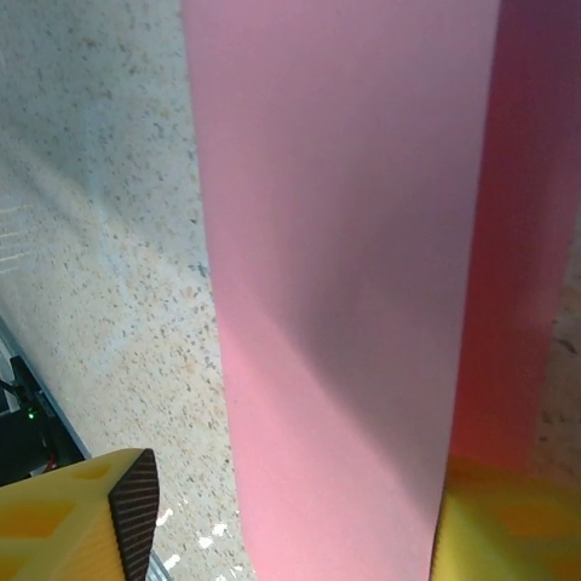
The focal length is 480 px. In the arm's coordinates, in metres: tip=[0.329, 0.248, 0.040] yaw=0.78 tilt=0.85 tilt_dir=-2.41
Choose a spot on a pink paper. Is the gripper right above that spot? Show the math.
Pink paper: pixel (340, 109)
Going straight down, the gripper lands at: (364, 411)
Gap right in the image ~ -0.012 m
Gap up in the image ~ 0.065 m
Image right, in the arm's axes = (cos(yaw), sin(yaw)) = (cos(0.78), sin(0.78)) = (0.711, 0.703)
Image up, in the arm's axes = (-sin(yaw), cos(yaw)) = (-0.703, 0.711)
Move = gap right * image right + gap up * image up = -0.012 * (0.711, 0.703) + 0.065 * (-0.703, 0.711) = (-0.054, 0.038) m
New position = tip + move = (0.329, 0.248) + (-0.054, 0.038) = (0.275, 0.286) m
Length of the move = sqrt((-0.054)**2 + 0.038**2) = 0.066 m
Lined up (within 0.02 m)? 0.066 >= 0.02, so no
